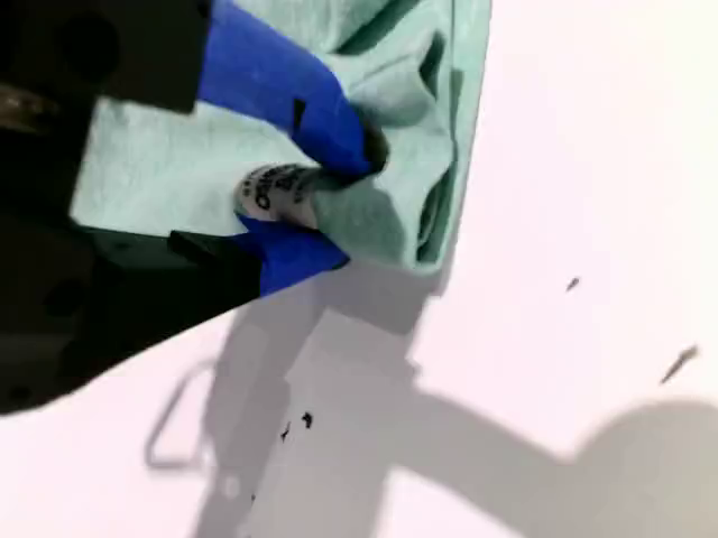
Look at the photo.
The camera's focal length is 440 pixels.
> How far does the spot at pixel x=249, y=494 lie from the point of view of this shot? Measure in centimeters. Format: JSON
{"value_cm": 10}
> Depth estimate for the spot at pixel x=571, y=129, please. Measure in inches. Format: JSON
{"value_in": 3}
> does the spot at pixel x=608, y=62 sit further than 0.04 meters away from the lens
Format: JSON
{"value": true}
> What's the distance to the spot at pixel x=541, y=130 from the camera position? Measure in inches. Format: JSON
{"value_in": 3}
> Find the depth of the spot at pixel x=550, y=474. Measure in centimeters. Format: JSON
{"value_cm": 7}
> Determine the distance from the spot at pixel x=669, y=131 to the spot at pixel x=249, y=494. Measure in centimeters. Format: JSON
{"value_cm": 11}
